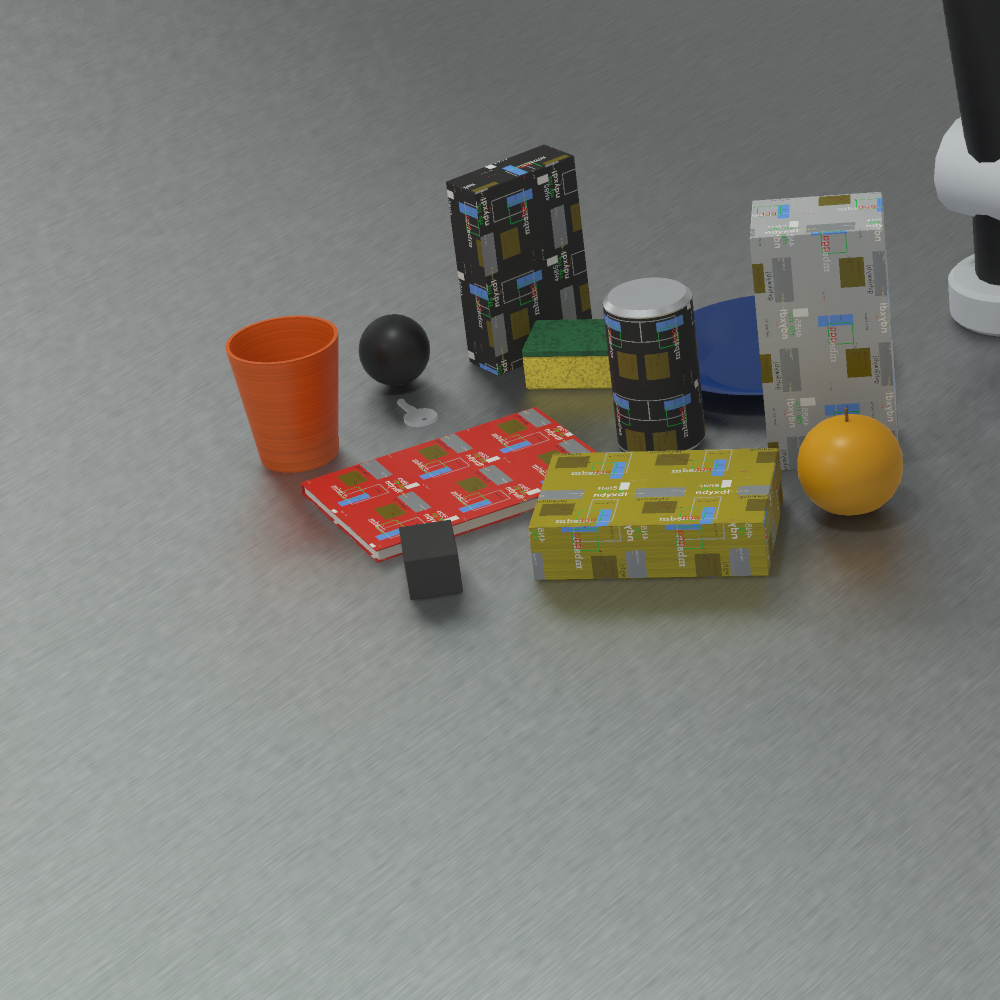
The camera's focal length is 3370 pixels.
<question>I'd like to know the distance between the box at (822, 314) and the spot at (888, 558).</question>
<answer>about 0.19 m</answer>
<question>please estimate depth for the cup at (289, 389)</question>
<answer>about 2.51 m</answer>
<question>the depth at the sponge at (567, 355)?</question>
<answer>about 2.61 m</answer>
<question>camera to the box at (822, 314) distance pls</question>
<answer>about 2.40 m</answer>
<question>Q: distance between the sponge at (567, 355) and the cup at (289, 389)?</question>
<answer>about 0.23 m</answer>
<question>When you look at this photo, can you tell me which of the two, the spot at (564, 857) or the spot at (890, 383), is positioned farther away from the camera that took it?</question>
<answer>the spot at (890, 383)</answer>
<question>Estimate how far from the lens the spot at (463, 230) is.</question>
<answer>about 2.63 m</answer>
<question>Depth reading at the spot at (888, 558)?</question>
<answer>about 2.33 m</answer>
